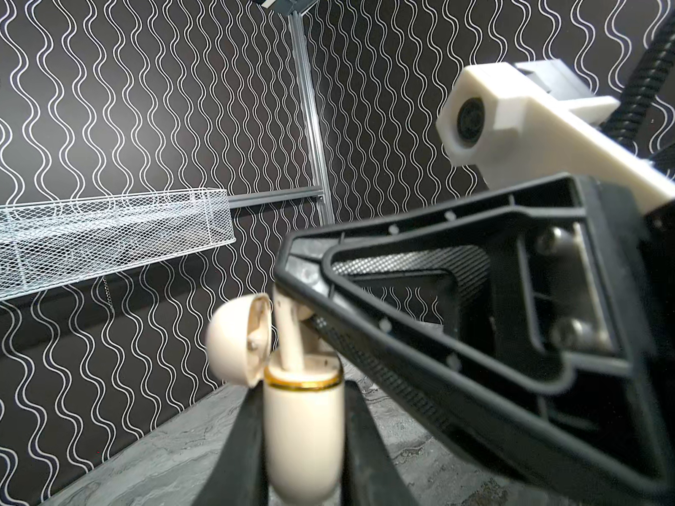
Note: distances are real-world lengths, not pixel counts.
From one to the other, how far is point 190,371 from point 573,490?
0.716 metres

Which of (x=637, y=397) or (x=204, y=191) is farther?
(x=204, y=191)

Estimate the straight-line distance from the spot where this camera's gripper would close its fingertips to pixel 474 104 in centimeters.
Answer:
13.0

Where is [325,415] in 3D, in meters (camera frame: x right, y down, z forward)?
(-0.003, 0.036, 0.069)

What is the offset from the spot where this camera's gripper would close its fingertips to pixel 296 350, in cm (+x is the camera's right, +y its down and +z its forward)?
(0.0, -2.2, -2.2)

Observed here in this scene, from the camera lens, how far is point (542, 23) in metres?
0.562

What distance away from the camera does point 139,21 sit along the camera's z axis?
55.8cm

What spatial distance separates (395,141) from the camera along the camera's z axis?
80.3 cm

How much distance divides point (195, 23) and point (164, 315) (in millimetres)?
675

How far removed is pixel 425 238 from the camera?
85 millimetres

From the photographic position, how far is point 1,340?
1.305ft

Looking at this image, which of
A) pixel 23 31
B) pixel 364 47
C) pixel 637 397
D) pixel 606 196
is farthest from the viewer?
pixel 364 47

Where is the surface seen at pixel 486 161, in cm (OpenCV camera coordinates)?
(6.6, -3.9, 13.3)

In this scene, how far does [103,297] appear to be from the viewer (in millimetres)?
503

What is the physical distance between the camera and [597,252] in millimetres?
70

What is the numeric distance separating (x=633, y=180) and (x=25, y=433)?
2.397 feet

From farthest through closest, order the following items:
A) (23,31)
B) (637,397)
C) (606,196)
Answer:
(23,31)
(606,196)
(637,397)

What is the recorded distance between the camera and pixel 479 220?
0.269 ft

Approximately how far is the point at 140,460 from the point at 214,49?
34.10 inches

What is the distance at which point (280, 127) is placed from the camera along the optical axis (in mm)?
869

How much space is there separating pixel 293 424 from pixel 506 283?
2.54 inches

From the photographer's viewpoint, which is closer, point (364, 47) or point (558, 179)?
point (558, 179)

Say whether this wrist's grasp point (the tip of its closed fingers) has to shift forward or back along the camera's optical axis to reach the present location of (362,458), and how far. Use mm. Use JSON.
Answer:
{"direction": "back", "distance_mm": 34}

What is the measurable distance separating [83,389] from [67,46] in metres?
0.600

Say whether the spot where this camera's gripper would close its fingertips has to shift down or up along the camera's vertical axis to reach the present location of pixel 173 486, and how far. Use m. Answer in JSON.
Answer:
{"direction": "down", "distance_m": 0.277}

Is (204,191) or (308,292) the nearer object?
(308,292)

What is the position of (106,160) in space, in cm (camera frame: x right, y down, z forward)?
(-46.2, -17.3, 50.9)
